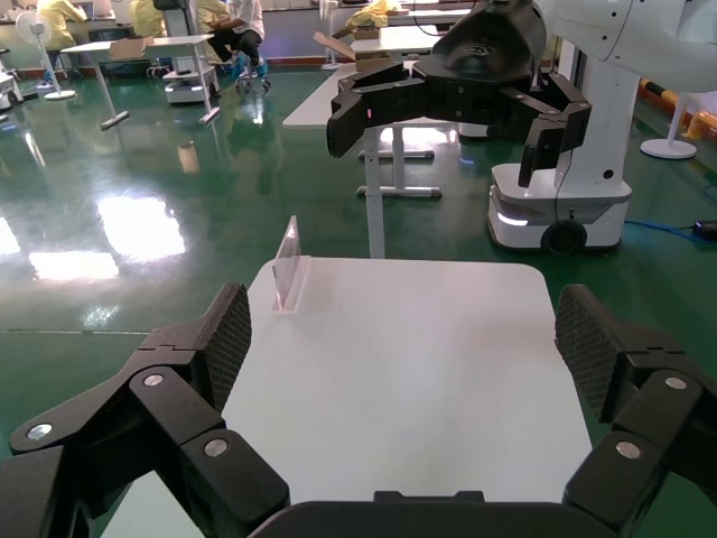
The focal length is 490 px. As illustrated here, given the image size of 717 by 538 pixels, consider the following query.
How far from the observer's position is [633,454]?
0.266ft

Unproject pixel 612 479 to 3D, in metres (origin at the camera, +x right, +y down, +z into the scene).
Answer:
(0.040, 0.033, 0.075)

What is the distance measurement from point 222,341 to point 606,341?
0.335 ft

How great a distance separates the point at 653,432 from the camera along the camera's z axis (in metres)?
0.086

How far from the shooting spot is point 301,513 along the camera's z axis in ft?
0.231

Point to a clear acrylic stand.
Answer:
(288,266)

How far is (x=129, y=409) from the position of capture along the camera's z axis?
10.7 cm

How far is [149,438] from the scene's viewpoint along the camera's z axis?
0.349ft

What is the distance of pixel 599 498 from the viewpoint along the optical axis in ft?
0.236

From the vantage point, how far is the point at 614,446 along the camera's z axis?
0.082m

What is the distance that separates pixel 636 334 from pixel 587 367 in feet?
0.058

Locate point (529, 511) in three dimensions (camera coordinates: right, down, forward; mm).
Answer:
(25, 35, 69)

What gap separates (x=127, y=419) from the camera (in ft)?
0.341

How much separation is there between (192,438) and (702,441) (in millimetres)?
103

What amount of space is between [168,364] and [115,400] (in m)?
0.013
